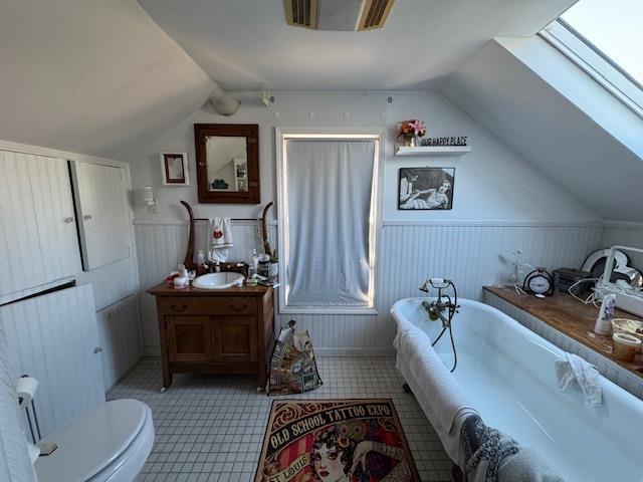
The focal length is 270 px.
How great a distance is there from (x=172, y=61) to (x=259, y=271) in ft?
5.24

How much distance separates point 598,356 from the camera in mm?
1519

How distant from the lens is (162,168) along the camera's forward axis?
2.32m

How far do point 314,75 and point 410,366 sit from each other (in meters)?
2.17

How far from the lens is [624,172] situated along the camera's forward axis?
179 centimetres

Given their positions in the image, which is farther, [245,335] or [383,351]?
[383,351]

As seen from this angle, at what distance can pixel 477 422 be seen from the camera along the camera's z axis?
1167 millimetres

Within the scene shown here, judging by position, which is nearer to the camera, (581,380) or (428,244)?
(581,380)

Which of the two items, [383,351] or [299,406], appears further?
[383,351]

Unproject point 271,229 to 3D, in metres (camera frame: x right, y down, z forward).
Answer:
(-0.45, -0.11, 2.43)

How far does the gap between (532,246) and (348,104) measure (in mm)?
2130

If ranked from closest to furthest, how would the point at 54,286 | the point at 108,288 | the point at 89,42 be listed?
the point at 89,42
the point at 54,286
the point at 108,288

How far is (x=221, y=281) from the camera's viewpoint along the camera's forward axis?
237cm

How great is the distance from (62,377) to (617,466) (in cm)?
303

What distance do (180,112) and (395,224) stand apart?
80.6 inches

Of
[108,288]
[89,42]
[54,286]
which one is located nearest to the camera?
[89,42]

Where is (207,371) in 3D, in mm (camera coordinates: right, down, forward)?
(-891, 1017, 2080)

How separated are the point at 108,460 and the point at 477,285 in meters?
2.79

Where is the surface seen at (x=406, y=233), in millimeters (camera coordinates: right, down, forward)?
(781, -69, 2449)

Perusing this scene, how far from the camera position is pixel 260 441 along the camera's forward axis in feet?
5.51

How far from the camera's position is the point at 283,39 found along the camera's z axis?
154cm

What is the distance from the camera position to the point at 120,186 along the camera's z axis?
7.41ft

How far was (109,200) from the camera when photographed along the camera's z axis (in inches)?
83.5
